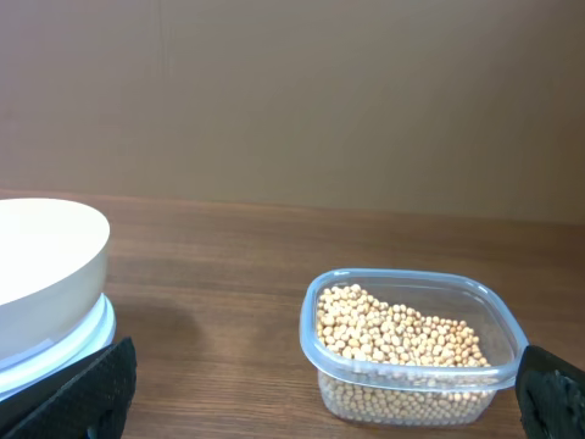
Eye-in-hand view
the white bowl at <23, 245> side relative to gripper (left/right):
Left.
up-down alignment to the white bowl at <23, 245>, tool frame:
Down: 9.4 centimeters.
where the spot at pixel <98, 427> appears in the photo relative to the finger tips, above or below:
Below.
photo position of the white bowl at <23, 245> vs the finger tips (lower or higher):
Higher.
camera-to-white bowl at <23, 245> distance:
34.6 centimeters.
